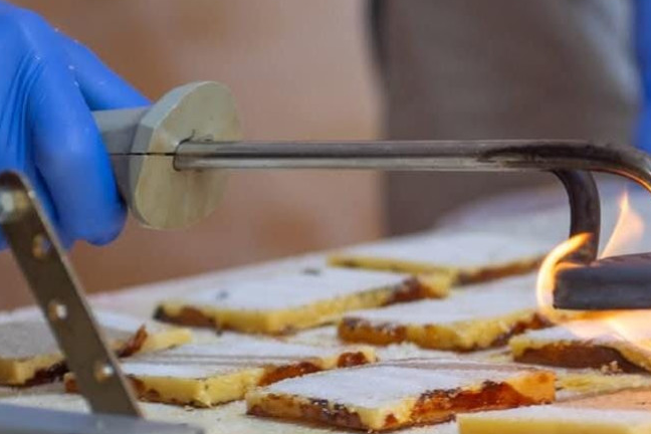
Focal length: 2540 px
Query: Give me a length estimate for the metal bracket at (60, 296). [centimeters]
Result: 9.0 centimetres
Query: need width of the metal bracket at (60, 296)
[centimeters]
Result: 1.5 centimetres
Query: What's the depth to the metal bracket at (60, 296) (centimeters)?
Result: 85.9 centimetres
